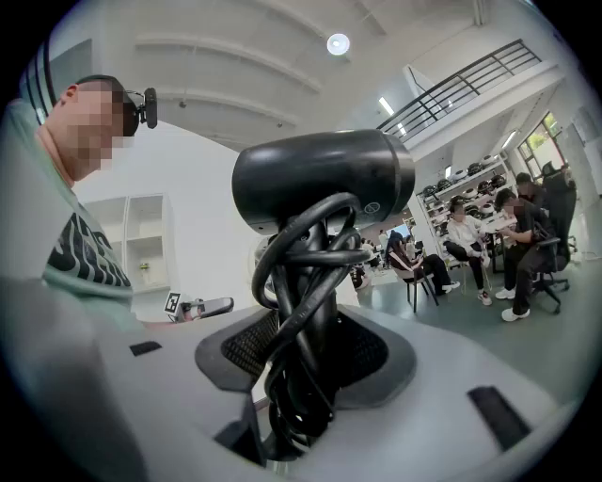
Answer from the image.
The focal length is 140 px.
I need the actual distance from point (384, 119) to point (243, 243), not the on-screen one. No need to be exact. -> The segment joining point (384, 119) and point (243, 243) has a length of 7.0 meters.
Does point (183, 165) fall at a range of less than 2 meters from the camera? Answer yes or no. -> yes
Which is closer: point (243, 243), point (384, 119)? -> Between point (243, 243) and point (384, 119), the one that comes first in depth is point (243, 243).
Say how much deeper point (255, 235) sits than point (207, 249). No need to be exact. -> Compared with point (207, 249), point (255, 235) is farther from the lens by 0.3 meters.
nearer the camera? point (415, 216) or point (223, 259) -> Of the two, point (415, 216) and point (223, 259), the one nearest the camera is point (223, 259).
